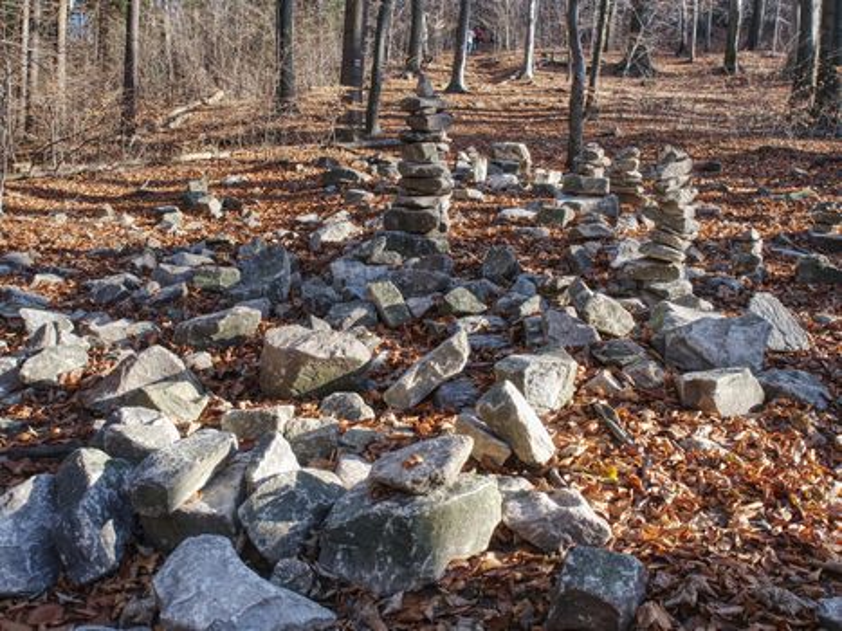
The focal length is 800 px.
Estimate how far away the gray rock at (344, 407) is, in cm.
528.9
